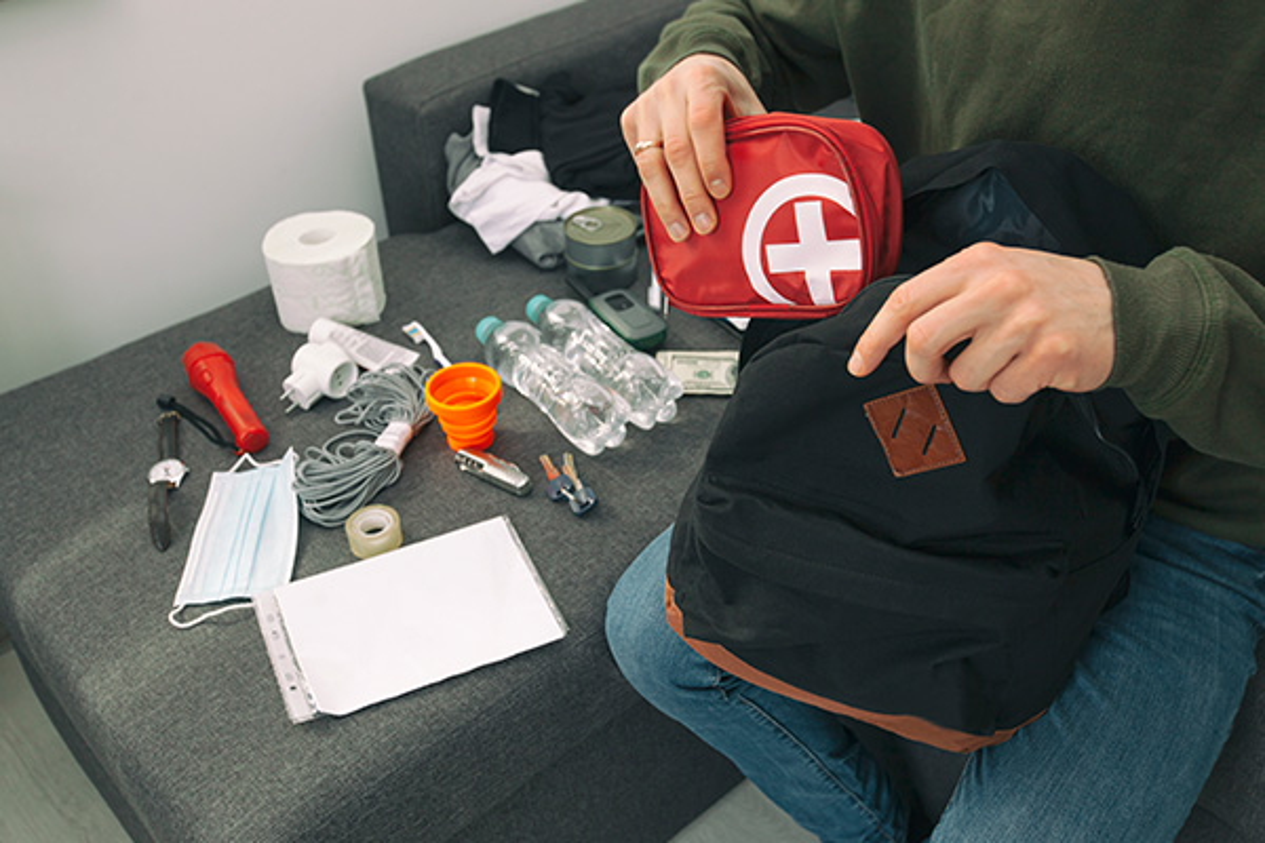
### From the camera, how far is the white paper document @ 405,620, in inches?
Roughly 48.3 inches

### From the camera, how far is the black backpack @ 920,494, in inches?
Roughly 40.6 inches

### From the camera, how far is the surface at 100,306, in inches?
Roughly 64.5 inches

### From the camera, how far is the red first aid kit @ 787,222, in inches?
Roughly 43.0 inches

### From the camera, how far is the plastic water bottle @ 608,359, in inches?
Roughly 56.7 inches

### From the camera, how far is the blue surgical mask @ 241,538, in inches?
Roughly 50.6 inches

